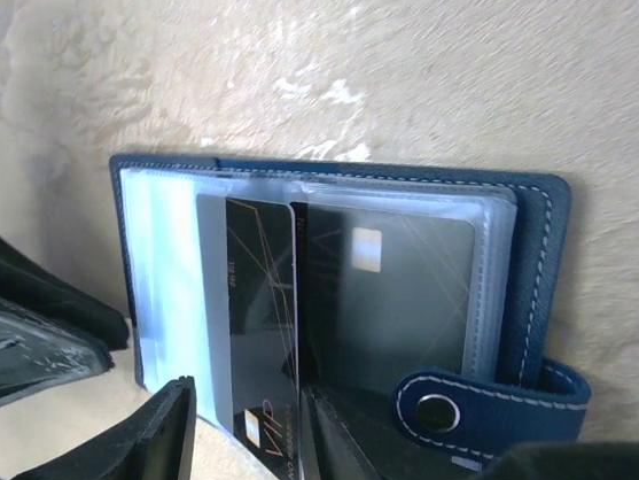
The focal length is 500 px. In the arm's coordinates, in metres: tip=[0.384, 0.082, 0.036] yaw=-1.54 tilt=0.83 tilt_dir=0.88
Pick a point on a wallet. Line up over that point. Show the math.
Wallet: pixel (348, 276)
Spot straight below the gripper: (264, 359)
Error right in the image ≈ 0.023 m
Error up in the image ≈ 0.029 m
Image right, in the arm's axes = (cos(yaw), sin(yaw)) = (cos(-1.54), sin(-1.54)) = (0.031, -1.000)
Image up, in the arm's axes = (-sin(yaw), cos(yaw)) = (1.000, 0.031)
Move = error right × image right + error up × image up = 0.023 × (0.031, -1.000) + 0.029 × (1.000, 0.031) = (0.030, -0.022) m
Goal = tip + move = (0.384, 0.082) + (0.030, -0.022) = (0.414, 0.060) m
Distance to move = √(0.030² + (-0.022)²) = 0.037 m
Lined up already (within 0.02 m)? 0.037 ≥ 0.02, so no
